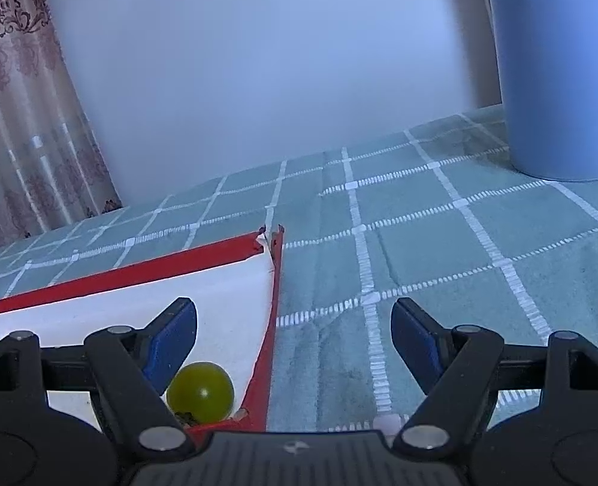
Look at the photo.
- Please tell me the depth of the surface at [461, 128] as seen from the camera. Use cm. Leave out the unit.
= 55.1
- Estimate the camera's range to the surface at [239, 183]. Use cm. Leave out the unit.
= 61.5
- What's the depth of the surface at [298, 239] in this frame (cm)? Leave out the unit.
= 40.2
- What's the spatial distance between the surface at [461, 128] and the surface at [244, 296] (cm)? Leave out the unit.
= 38.4
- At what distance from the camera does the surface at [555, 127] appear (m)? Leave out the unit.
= 0.328
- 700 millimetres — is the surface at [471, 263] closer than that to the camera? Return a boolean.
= True
